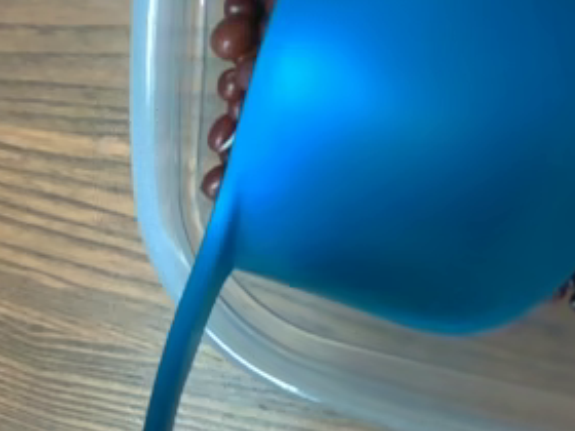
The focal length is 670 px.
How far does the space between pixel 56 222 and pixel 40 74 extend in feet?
0.16

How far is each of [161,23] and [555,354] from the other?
143 mm

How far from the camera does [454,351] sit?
0.650 ft

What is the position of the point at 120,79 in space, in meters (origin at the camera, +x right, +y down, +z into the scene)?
(-0.048, -0.039, 0.186)

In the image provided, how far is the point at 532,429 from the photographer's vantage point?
120 mm

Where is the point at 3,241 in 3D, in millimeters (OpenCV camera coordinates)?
(-97, 8, 214)

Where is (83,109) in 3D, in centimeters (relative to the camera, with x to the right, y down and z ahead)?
(-6.0, -3.1, 19.1)

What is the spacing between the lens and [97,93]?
0.19 m

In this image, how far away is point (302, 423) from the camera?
0.22 m

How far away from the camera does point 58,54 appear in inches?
7.34

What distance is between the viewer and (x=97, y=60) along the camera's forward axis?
185 mm

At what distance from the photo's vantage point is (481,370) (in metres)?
0.20

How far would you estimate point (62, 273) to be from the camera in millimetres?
215

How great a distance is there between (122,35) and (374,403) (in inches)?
4.66

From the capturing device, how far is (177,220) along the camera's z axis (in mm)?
117

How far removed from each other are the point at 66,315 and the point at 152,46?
0.465ft

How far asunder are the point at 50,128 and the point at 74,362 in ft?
0.28

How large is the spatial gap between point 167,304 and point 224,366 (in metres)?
0.03
